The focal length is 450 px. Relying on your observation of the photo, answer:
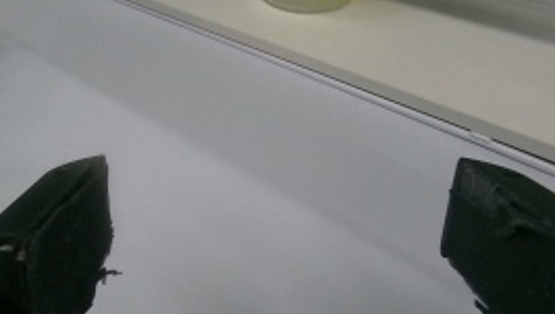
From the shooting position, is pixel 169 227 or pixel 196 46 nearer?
pixel 169 227

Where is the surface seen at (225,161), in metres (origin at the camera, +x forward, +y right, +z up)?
(0.239, -0.028, -0.002)

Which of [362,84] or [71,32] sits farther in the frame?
[71,32]

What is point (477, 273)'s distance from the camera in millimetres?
87

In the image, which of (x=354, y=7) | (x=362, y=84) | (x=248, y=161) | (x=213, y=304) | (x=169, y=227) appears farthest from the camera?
(x=354, y=7)

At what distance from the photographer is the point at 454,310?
0.181 metres

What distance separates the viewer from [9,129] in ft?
0.870

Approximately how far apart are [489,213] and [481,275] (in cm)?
1.2

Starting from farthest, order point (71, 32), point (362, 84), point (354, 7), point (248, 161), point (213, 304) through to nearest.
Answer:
point (71, 32)
point (354, 7)
point (362, 84)
point (248, 161)
point (213, 304)

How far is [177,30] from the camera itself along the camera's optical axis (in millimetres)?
329

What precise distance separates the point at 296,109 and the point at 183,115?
66 mm

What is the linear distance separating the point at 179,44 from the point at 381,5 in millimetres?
138

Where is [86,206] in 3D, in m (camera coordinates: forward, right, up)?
(0.078, -0.035, -0.009)

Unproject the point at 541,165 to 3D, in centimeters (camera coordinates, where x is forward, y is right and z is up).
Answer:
(22.3, 12.2, -0.4)

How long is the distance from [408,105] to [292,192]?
8.2 centimetres

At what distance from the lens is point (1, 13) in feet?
1.201

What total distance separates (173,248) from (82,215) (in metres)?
0.131

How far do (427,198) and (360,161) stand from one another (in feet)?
0.120

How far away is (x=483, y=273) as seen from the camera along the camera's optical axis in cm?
8.5

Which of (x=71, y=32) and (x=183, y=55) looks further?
(x=71, y=32)

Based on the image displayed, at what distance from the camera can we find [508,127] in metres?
0.225

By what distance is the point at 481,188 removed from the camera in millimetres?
84

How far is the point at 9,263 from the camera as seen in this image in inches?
2.33
